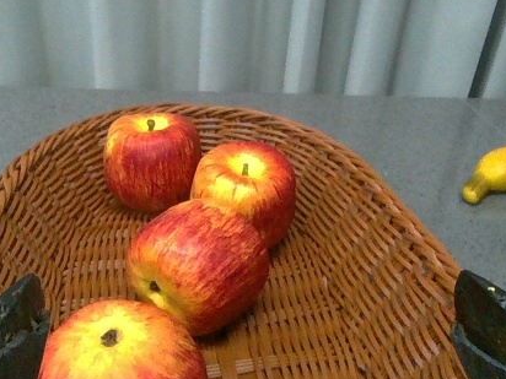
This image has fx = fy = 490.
The forward distance from the fingertips along the approach axis to the apple @ column 198, row 261 is 0.104 m.
The side of the gripper that the wicker basket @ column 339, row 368 is on is the right.
The camera sees the wicker basket at a depth of 0.248 m.
